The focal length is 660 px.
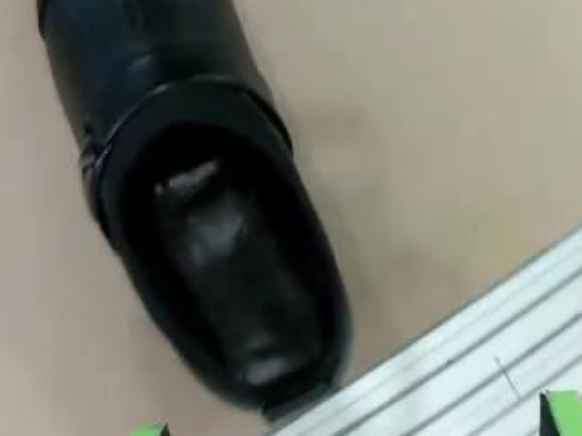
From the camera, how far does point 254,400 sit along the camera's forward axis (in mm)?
226

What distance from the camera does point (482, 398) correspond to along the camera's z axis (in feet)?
1.540

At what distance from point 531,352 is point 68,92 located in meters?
0.378

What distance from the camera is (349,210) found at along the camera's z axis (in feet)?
1.032

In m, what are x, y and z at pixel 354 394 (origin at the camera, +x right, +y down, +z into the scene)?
(0.045, 0.128, 0.465)

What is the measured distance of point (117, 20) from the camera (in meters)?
0.238

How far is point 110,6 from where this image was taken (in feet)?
0.791

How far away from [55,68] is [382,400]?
32.6 cm

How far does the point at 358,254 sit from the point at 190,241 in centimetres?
11.4

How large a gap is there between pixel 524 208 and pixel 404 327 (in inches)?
3.37

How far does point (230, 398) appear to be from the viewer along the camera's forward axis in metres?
0.230

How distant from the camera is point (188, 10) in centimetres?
24.3

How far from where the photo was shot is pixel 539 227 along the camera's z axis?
0.321m

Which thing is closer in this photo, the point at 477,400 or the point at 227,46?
the point at 227,46

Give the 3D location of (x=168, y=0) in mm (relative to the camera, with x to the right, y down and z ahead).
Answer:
(-48, -83, 242)

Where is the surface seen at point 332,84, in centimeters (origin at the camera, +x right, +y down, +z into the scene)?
(1.9, -6.3, 30.9)

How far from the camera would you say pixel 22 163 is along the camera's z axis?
0.302 metres

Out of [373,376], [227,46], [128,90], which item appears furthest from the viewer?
[373,376]

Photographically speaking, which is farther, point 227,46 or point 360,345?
point 360,345

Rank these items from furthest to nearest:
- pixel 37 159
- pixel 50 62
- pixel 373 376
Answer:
pixel 373 376, pixel 37 159, pixel 50 62

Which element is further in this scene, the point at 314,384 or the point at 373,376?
the point at 373,376

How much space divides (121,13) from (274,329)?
13.1cm

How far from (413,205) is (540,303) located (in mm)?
209
